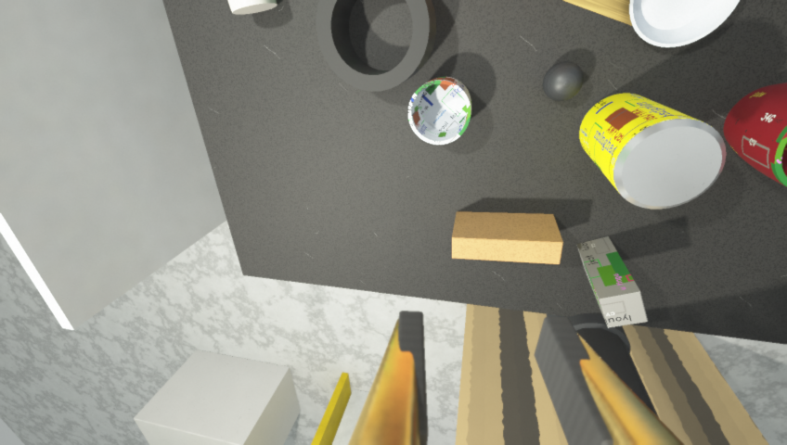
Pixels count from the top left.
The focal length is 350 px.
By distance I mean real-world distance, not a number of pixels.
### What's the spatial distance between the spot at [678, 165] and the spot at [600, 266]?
roughly 6 inches

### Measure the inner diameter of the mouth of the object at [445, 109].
roughly 2 inches

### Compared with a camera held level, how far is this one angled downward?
roughly 59 degrees

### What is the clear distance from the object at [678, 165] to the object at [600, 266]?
roughly 4 inches

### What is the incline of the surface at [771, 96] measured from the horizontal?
roughly 84 degrees

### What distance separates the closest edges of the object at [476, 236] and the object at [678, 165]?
roughly 3 inches

